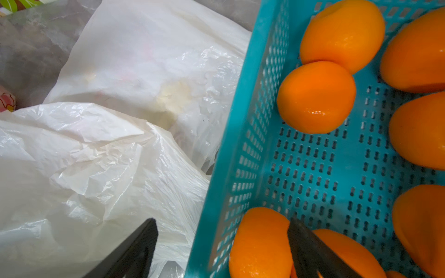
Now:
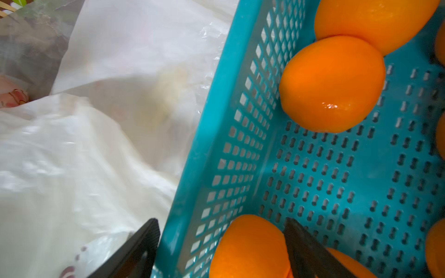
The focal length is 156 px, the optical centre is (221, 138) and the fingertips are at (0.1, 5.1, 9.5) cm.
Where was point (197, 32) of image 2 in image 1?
[199, 53]
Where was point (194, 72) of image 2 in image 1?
[196, 86]
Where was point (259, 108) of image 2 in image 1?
[262, 116]
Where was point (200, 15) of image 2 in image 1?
[202, 39]
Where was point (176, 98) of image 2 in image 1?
[180, 108]
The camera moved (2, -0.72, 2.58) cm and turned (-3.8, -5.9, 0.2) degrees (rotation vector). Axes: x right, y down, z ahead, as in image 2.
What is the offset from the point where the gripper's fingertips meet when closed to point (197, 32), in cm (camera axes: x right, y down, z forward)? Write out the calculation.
Same point in image 1: (199, 53)
Lens distortion: small
Without the rotation = (199, 53) rotated by (3.8, 5.9, -0.2) degrees = (214, 40)
Parallax in x = 214 − 197 = 17 px
Pixels from centre = 214 − 221 = -7 px
Depth = (focal length × move right − pixels from centre × move ahead) / parallax = (156 × 2 − (-7) × 2.58) / 17 = (312 − (-18.06)) / 17 = 330.06 / 17 = 19.4 cm
Right of the camera ≈ -3.0 cm
Down from the camera ≈ -12.3 cm
From the fingertips = (right, down, depth) − fingertips = (-3.0, -12.3, 19.4) − (0.1, 5.1, 9.5) = (-3.1, -17.4, 9.9) cm
Between the fingers? no
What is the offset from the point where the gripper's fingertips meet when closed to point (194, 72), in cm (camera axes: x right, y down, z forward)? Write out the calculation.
Same point in image 1: (196, 86)
Lens distortion: small
Without the rotation = (196, 86) rotated by (3.8, 5.9, -0.2) degrees = (212, 75)
Parallax in x = 212 − 194 = 18 px
Pixels from centre = 212 − 221 = -9 px
Depth = (focal length × move right − pixels from centre × move ahead) / parallax = (156 × 2 − (-9) × 2.58) / 18 = (312 − (-23.22)) / 18 = 335.22 / 18 = 18.6 cm
Right of the camera ≈ -3.2 cm
Down from the camera ≈ -7.4 cm
From the fingertips = (right, down, depth) − fingertips = (-3.2, -7.4, 18.6) − (0.1, 5.1, 9.5) = (-3.3, -12.5, 9.1) cm
Between the fingers? no
